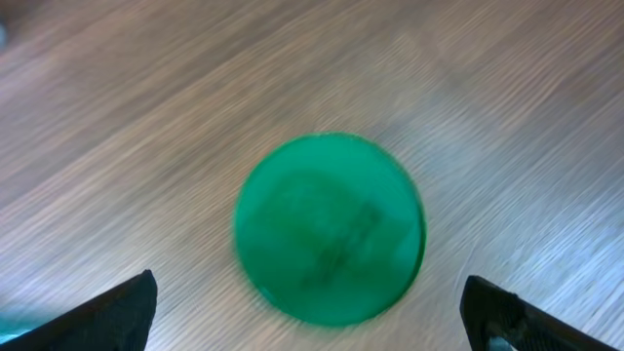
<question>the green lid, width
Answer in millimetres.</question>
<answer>About 115 millimetres.</answer>
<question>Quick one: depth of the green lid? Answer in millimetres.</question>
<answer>About 189 millimetres.</answer>
